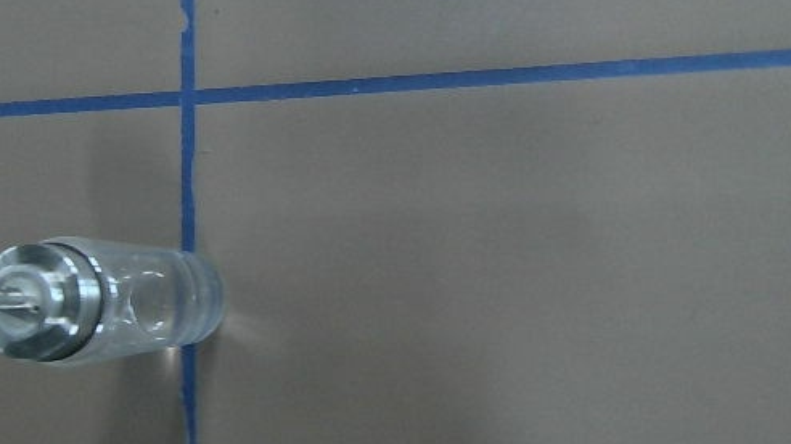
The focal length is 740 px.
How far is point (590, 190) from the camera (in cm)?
45.3
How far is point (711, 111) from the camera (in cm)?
44.7
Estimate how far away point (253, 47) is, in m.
0.49
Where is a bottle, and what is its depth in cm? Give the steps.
Pixel: (57, 301)
Endpoints: (69, 237), (85, 360)
Apparent size = sqrt((85 - 69)^2 + (360 - 237)^2) = 124 px
Actual size: about 5.7 cm
Depth = focal length * actual size / apparent size = 740 * 5.7 / 124 = 34.0 cm
